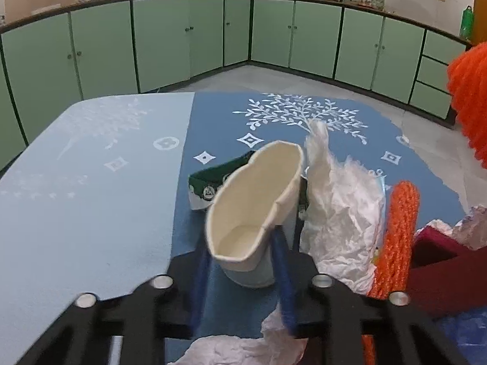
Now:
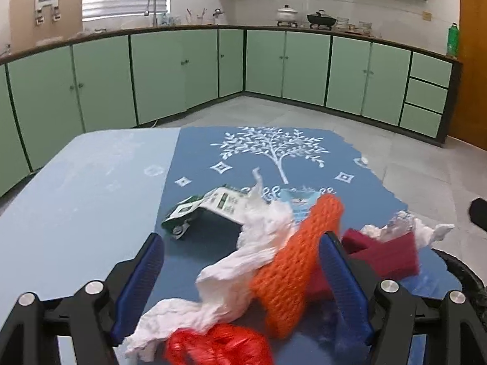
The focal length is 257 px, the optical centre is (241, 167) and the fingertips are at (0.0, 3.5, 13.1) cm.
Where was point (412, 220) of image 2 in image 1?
out of view
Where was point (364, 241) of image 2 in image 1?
[447, 245]
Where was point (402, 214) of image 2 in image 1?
[481, 208]
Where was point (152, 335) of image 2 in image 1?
out of view
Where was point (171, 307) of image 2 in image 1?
[220, 356]
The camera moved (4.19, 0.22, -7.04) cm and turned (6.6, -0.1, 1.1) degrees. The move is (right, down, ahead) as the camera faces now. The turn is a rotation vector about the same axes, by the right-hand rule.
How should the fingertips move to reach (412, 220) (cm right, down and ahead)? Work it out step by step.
Match in image 1: out of view, so can't triangulate
Depth by eye ≈ 18.3 cm
Right of the camera ≈ 14.8 cm
Down from the camera ≈ 4.6 cm
From the fingertips = (right, down, depth) - fingertips = (14.8, 4.6, 18.3) - (0.0, 3.5, 13.1) = (14.8, 1.1, 5.2) cm
Between the fingers? no
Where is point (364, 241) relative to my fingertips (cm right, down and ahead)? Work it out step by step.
Match in image 1: (447, 245)
Lens distortion: too large to triangulate
Depth by eye ≈ 19.8 cm
Right of the camera ≈ 10.7 cm
Down from the camera ≈ 6.5 cm
From the fingertips = (right, down, depth) - fingertips = (10.7, 6.5, 19.8) - (0.0, 3.5, 13.1) = (10.7, 3.0, 6.7) cm
Between the fingers? no
